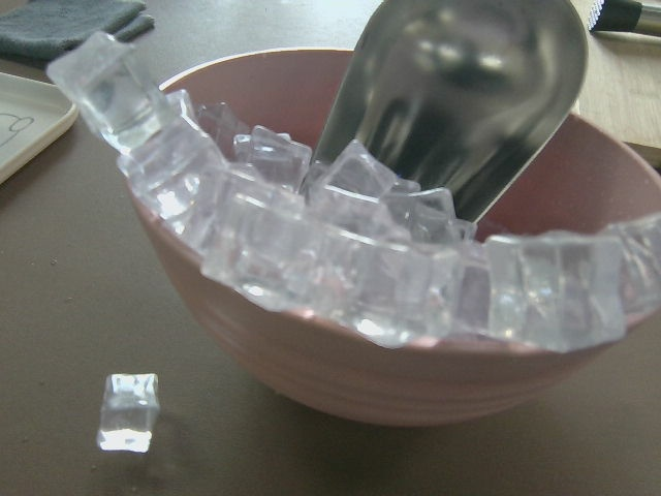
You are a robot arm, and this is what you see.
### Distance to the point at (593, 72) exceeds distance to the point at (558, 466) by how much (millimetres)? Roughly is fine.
188 mm.

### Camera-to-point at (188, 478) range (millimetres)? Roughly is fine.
197 mm.

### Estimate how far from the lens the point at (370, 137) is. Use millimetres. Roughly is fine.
221 mm.

